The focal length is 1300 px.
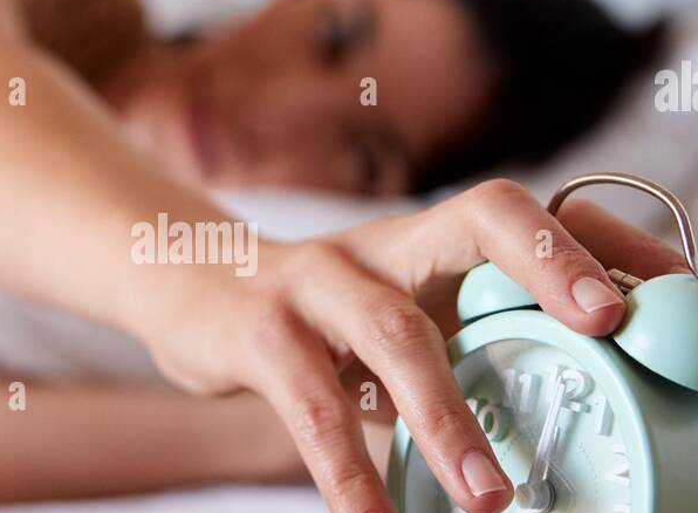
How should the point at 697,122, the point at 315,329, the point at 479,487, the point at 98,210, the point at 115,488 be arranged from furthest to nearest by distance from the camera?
1. the point at 697,122
2. the point at 115,488
3. the point at 98,210
4. the point at 315,329
5. the point at 479,487

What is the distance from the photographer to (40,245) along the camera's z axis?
628 mm

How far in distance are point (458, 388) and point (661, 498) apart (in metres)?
0.07

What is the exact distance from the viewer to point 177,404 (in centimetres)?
94

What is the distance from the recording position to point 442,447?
414 millimetres

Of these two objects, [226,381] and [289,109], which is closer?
[226,381]

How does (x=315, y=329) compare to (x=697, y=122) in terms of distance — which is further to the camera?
(x=697, y=122)

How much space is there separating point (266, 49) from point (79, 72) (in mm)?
242

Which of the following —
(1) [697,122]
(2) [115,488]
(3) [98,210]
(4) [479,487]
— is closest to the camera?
(4) [479,487]

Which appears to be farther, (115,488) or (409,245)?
(115,488)

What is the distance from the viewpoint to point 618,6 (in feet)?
4.73

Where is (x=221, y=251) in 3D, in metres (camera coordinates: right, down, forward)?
(-0.05, 0.00, 0.54)

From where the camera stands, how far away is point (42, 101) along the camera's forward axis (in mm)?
677

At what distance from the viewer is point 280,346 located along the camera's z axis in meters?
0.48

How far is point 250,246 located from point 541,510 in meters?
0.17

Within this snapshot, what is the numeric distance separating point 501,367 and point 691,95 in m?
0.75

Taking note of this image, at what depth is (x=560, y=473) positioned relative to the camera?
436 millimetres

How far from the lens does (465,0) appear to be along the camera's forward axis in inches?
50.7

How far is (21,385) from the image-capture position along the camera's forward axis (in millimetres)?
952

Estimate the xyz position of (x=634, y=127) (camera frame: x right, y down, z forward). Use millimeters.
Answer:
(248, -113, 1184)

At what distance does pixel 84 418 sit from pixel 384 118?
48 centimetres

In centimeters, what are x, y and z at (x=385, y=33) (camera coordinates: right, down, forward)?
(3, -22, 127)

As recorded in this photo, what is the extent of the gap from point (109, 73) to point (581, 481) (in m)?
1.12
